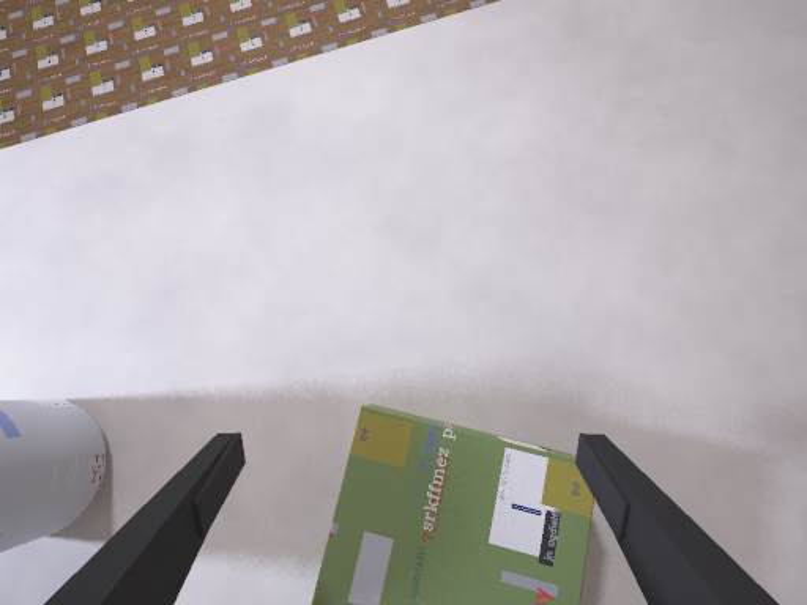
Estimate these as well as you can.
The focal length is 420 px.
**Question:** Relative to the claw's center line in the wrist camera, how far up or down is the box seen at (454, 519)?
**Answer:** down: 5.2 cm

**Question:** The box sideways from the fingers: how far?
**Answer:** right: 1.8 cm

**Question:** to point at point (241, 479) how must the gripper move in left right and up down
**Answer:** left: 8.3 cm and down: 7.0 cm

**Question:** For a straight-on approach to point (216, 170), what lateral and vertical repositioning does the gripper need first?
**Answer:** left: 11.5 cm and up: 7.6 cm

